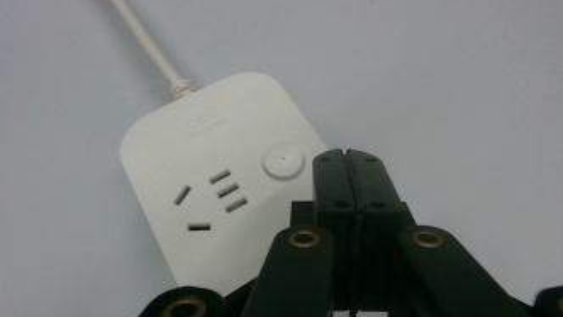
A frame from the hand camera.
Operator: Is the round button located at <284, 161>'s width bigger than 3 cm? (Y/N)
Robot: N
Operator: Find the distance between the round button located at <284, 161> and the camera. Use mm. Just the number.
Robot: 130
